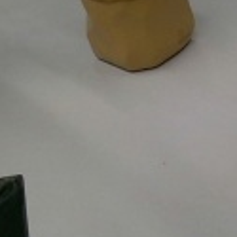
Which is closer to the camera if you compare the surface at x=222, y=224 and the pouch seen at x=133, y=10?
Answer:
It looks like the surface at x=222, y=224 is nearer.
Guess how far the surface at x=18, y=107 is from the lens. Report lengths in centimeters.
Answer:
31.9 centimeters or so.
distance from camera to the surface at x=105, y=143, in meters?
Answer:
That's 0.266 meters.
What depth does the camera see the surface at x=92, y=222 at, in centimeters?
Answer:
I'd say 21.9 centimeters.
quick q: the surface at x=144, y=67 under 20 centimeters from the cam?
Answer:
No
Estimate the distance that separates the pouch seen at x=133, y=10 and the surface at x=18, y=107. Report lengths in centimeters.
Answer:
~11.0 centimeters
